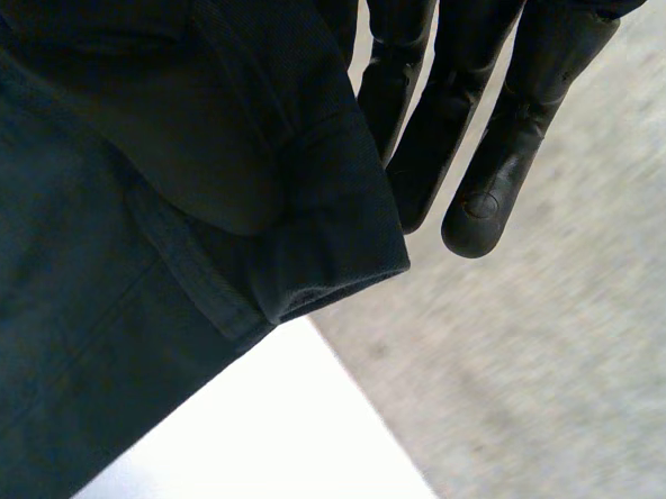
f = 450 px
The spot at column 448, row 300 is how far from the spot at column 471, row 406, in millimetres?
Approximately 158 mm.
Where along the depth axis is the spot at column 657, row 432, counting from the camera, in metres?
It's about 0.552 m away.
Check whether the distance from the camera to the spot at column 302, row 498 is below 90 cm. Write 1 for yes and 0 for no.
1
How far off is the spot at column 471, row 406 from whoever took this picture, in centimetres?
That's 65.4 cm.
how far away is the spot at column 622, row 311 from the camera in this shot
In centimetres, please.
The depth is 56.8 cm.
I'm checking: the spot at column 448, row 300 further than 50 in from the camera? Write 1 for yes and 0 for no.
0
